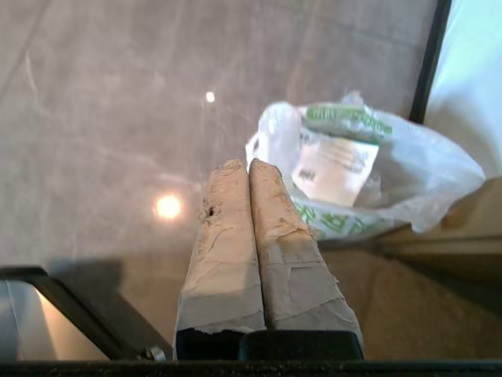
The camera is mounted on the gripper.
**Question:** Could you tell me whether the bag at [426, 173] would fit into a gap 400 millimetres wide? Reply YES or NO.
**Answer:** YES.

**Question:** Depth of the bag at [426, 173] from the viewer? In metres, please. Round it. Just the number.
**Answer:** 0.46

